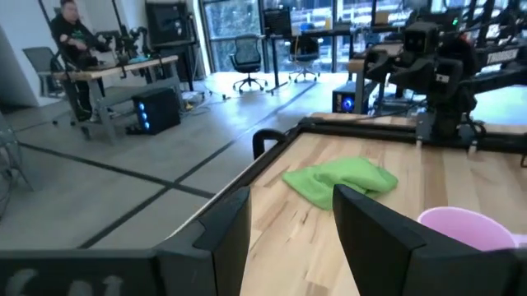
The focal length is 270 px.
with the gripper stationary, does the green cloth located at (352, 172) need to move left to line up with it? Answer yes or no. Yes.
Which sideways direction should the gripper take to stay clear of the mug? left
To drag the green cloth located at (352, 172) across to the mug, does it go up or down in the image? down
Benchmarked against the mug, is the green cloth located at (352, 172) farther or closer from the viewer's standpoint? farther
